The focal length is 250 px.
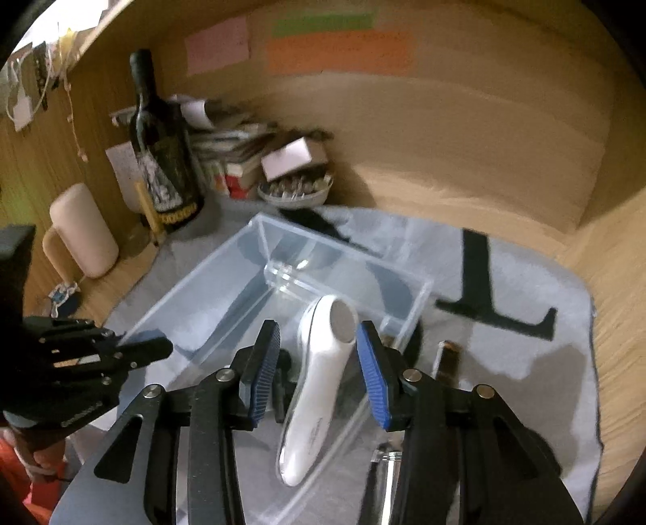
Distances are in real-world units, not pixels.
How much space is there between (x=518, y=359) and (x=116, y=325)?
44.9 cm

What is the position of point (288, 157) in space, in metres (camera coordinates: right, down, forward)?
(-0.037, -0.145, 0.303)

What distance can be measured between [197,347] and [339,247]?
0.531ft

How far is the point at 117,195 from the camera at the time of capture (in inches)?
13.33

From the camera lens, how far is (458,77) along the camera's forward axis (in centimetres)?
20.1

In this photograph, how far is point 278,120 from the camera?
341mm

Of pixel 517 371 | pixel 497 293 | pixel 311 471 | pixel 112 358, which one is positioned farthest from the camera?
pixel 497 293

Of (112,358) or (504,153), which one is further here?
(504,153)

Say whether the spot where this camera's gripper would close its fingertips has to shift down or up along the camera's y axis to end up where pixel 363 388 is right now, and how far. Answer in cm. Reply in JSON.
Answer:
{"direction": "down", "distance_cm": 6.0}

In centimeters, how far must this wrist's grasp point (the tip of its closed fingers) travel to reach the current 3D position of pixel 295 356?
8.2

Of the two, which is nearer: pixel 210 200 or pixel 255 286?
pixel 255 286

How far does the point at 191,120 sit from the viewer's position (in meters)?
0.257

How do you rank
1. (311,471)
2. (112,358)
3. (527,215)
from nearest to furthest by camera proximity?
(112,358), (311,471), (527,215)

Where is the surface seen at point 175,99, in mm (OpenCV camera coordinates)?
(-176, -210, 220)

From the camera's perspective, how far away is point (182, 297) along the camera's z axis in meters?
0.177

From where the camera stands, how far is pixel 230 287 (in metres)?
0.225

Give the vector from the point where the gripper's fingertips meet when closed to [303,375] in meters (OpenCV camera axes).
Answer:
(-0.011, 0.039, 0.034)

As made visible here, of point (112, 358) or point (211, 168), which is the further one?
point (211, 168)

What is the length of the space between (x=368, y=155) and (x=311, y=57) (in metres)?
0.171

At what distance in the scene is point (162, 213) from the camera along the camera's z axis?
28.6 centimetres

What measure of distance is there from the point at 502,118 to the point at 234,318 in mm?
400

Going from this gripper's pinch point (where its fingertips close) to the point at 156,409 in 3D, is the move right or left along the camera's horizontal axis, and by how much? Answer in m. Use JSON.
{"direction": "left", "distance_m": 0.051}

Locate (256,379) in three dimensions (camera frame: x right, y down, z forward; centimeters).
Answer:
(-2.0, 3.6, 7.4)

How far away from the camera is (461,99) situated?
0.220 m

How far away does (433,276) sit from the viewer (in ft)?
0.843

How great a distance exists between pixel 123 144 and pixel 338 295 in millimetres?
406

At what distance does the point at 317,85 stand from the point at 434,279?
11.87 inches
